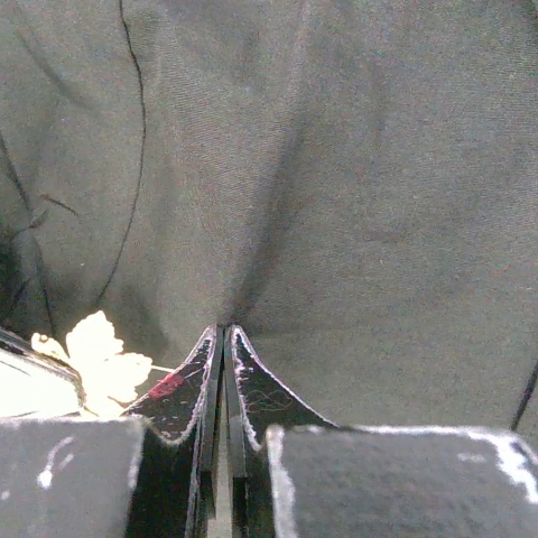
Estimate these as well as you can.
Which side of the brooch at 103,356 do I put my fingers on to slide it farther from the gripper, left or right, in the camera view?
right
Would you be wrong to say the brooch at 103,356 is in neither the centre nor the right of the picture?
no
